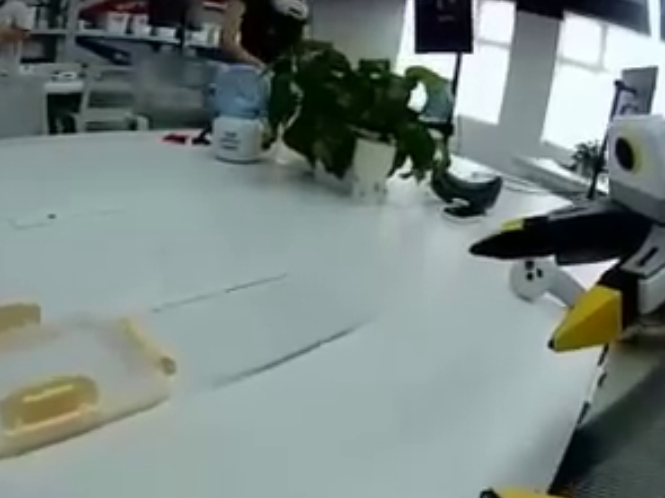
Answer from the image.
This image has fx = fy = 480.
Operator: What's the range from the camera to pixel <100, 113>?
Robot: 259.2 cm
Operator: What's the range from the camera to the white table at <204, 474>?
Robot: 23.5 cm
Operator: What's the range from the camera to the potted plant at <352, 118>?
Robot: 83.4 cm
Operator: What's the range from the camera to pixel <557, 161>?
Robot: 492.1 cm
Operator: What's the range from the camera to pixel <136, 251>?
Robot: 48.3 cm
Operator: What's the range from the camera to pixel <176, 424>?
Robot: 26.6 cm
